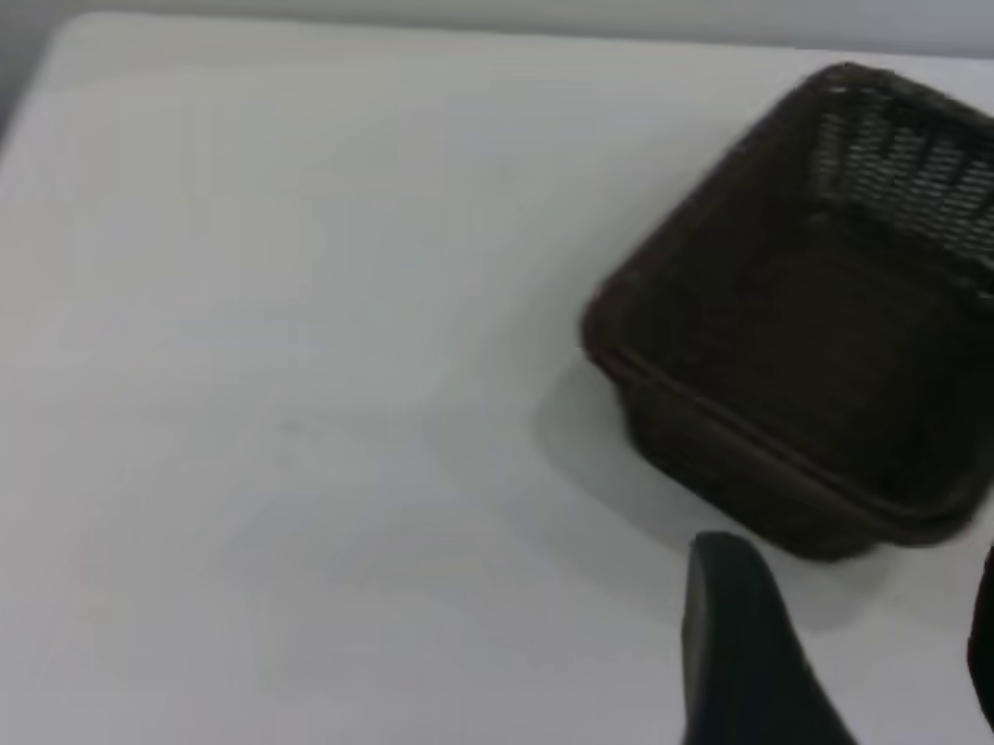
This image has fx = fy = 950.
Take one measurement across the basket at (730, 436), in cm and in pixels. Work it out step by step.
Physical size ~ 24.8 cm
Opposite edges: (786, 95), (786, 550)
Apparent size = 550 - 95 = 455 px
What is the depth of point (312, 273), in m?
0.569
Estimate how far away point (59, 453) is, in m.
0.490
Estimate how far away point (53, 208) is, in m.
0.581
